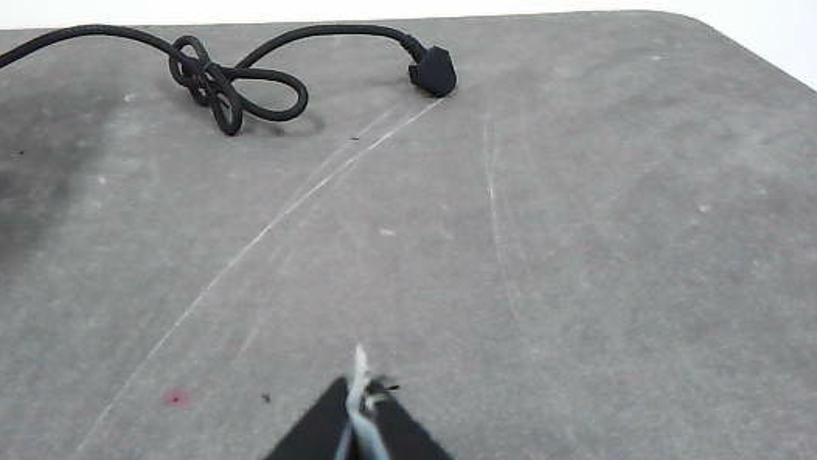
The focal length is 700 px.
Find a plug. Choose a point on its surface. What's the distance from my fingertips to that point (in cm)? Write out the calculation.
Where the fingertips would meet: at (364, 427), depth ≈ 12.3 cm
Plug: at (434, 70), depth ≈ 53.6 cm
Forward = object depth − fingertip depth = 53.6 − 12.3 = 41.3 cm
Right of the fingertips ≈ 5.7 cm
Down from the fingertips ≈ -17.4 cm
Straight-line distance = √(forward² + right² + down²) = √(41.3² + 5.7² + (-17.4)²) = 45.2 cm
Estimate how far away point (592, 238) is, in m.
0.38
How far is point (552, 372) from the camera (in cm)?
29.6
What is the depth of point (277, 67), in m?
0.60
